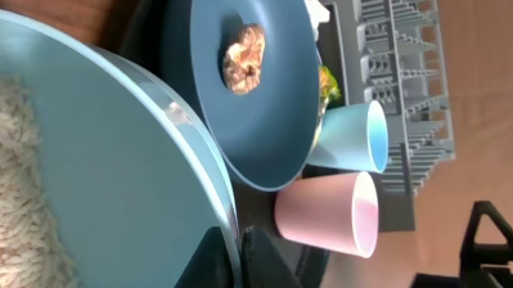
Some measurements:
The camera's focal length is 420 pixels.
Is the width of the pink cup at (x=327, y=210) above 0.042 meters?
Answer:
yes
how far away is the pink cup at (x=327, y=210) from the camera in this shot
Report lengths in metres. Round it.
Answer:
~0.37 meters
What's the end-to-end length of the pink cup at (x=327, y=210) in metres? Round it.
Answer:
~0.10 meters
